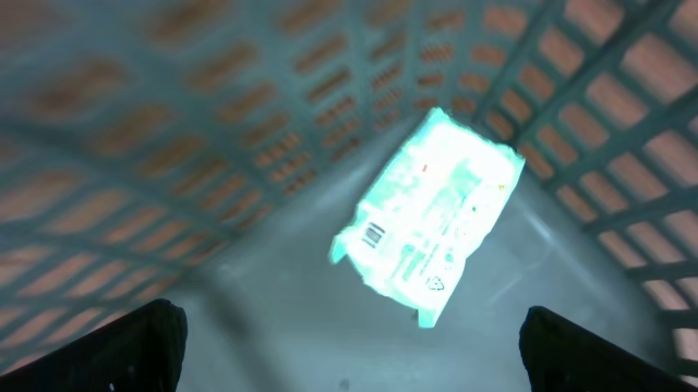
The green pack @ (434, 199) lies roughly 146 millimetres from the fingertips.
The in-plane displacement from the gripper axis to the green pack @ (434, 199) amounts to 54 millimetres to the right and 29 millimetres down.
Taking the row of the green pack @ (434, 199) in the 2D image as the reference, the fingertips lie below it.
